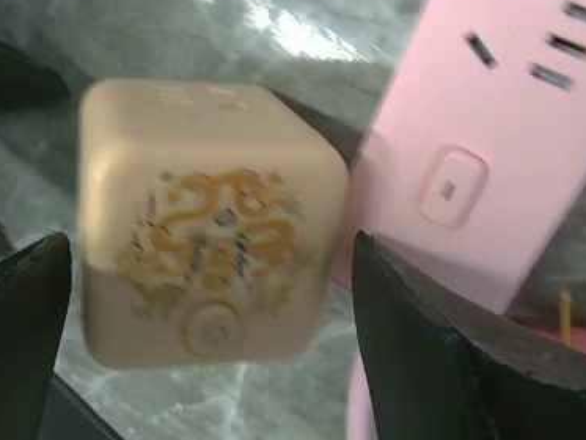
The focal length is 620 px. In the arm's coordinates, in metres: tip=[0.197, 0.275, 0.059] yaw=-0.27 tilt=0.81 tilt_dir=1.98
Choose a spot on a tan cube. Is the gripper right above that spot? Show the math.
Tan cube: pixel (212, 192)
Spot straight below the gripper: (207, 249)
Error right in the image ≈ 0.011 m
Error up in the image ≈ 0.021 m
Image right, in the arm's axes = (cos(yaw), sin(yaw)) = (cos(-0.27), sin(-0.27)) = (0.964, -0.267)
Image up, in the arm's axes = (-sin(yaw), cos(yaw)) = (0.267, 0.964)
Move = error right * image right + error up * image up = 0.011 * (0.964, -0.267) + 0.021 * (0.267, 0.964) = (0.016, 0.017) m
New position = tip + move = (0.197, 0.275) + (0.016, 0.017) = (0.213, 0.292) m
Length of the move = sqrt(0.016^2 + 0.017^2) = 0.023 m
Lined up (within 0.02 m)? 0.023 >= 0.02, so no
